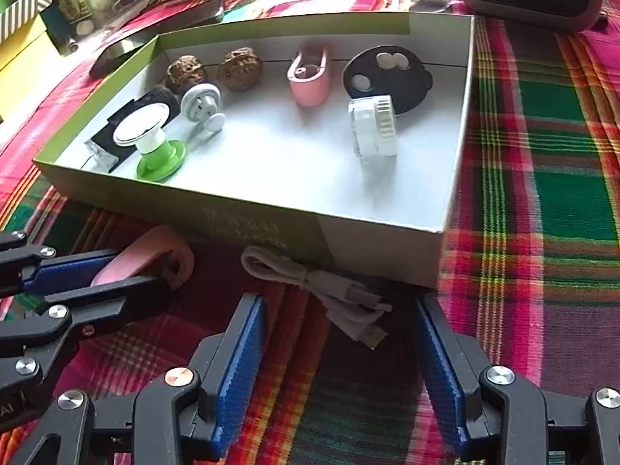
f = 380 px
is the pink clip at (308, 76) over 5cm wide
no

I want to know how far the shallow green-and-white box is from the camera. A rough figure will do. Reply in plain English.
The estimated depth of the shallow green-and-white box from the camera is 18cm.

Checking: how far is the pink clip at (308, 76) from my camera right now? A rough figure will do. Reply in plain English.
The pink clip at (308, 76) is at a depth of 21cm.

